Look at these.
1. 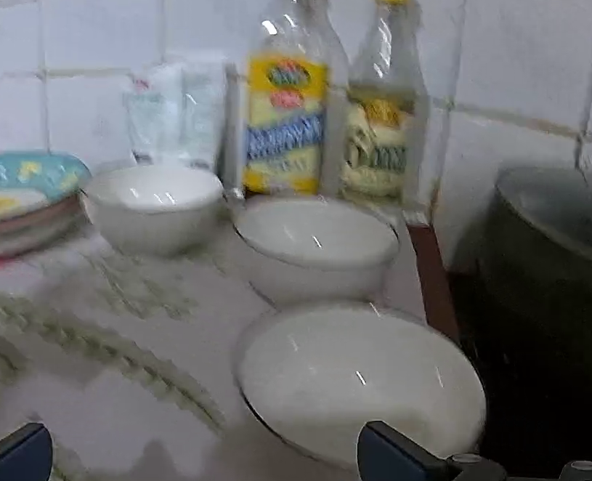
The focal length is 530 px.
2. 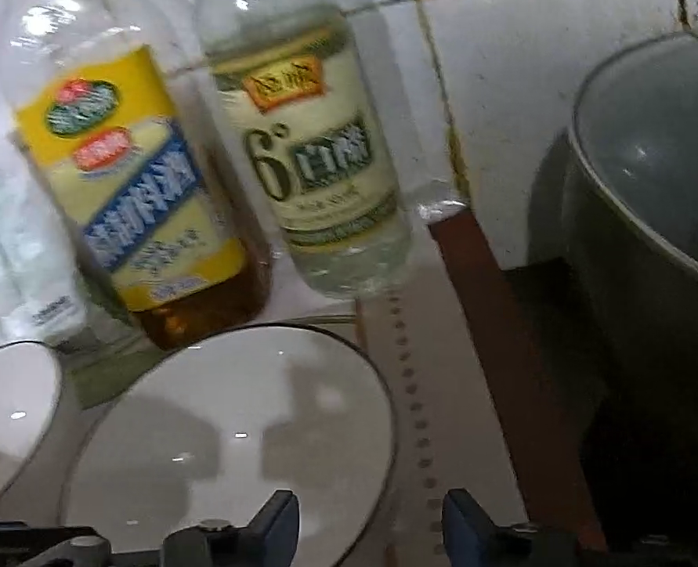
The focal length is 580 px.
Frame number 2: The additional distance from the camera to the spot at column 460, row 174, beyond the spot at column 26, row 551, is 22 centimeters.
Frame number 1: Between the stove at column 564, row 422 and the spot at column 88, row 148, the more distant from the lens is the spot at column 88, row 148.
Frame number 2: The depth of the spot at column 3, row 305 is 31 centimeters.
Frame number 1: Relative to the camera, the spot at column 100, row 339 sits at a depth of 34 centimeters.
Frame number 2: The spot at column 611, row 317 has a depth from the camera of 18 centimeters.
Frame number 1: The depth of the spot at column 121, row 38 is 55 centimeters.
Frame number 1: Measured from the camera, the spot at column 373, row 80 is 49 centimeters away.
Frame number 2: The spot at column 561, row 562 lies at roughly 8 centimeters from the camera.
